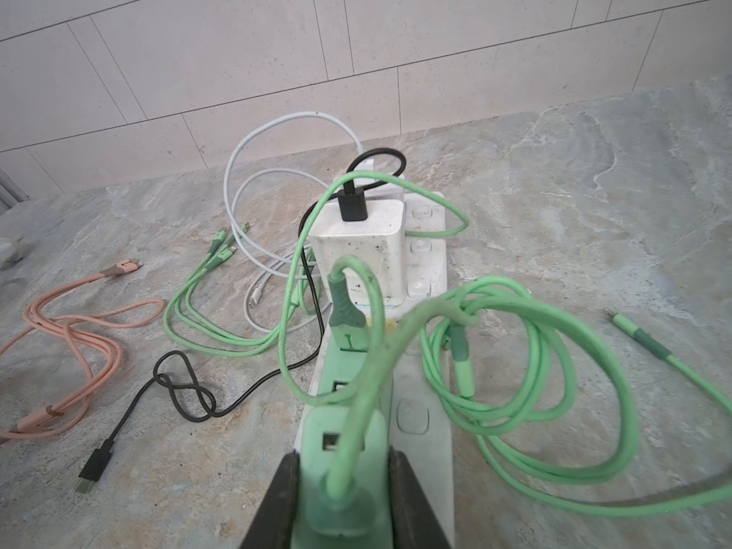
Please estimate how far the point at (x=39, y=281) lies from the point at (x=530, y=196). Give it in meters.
0.562m

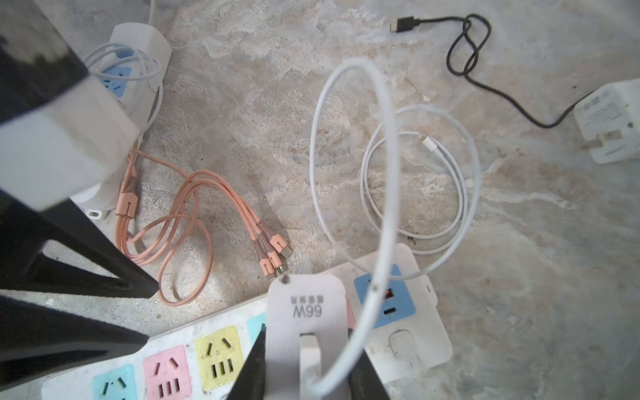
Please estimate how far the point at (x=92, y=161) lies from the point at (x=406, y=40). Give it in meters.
0.289m

